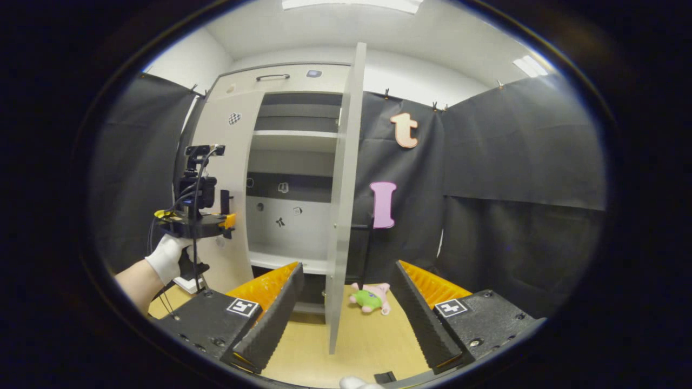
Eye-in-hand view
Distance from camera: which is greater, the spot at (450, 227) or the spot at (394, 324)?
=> The spot at (450, 227).
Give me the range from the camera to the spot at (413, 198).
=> 71.1 cm.
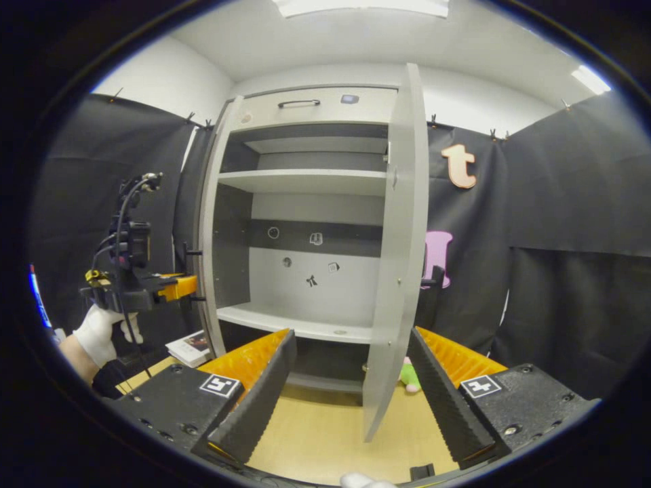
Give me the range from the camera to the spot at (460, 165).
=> 59.0 cm.
